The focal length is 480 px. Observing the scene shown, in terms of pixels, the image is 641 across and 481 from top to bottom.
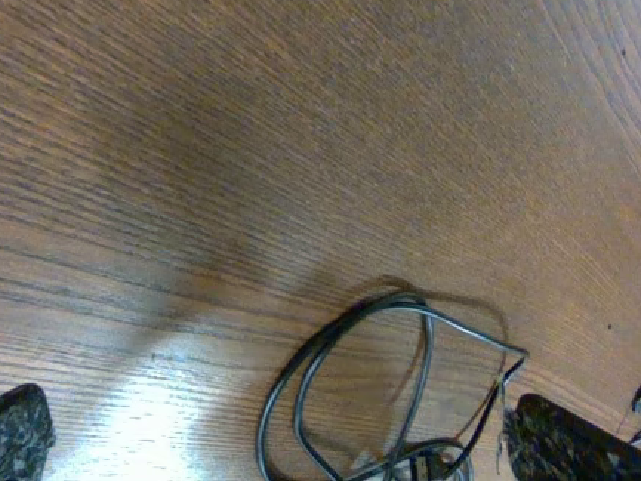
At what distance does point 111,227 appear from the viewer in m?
0.121

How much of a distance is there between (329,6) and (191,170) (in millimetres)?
60

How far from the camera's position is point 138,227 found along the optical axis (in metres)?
0.125

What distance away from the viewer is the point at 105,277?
125 mm

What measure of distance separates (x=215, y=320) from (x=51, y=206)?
0.200 ft

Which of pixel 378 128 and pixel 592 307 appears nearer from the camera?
pixel 378 128

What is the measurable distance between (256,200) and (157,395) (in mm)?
69

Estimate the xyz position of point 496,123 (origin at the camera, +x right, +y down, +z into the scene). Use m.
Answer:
(0.070, -0.047, 0.197)

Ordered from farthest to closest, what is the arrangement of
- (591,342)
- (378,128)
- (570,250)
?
(591,342) → (570,250) → (378,128)

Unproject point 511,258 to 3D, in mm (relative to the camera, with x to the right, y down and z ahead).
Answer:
(94, 9, 243)

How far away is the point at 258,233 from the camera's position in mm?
149

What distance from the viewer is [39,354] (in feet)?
0.399

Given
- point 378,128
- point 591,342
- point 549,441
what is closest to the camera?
point 549,441

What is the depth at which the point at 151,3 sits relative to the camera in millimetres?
108

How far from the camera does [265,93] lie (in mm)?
133

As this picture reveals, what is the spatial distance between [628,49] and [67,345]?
267mm

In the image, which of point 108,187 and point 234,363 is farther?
point 234,363

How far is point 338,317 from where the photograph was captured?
7.27 inches

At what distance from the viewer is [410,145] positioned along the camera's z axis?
0.173 metres

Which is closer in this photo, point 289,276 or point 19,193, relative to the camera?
point 19,193

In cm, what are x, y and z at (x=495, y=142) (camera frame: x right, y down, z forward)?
(7.1, -4.0, 20.1)

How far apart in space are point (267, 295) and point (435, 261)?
0.083m

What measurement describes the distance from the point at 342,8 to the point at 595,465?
0.405 ft
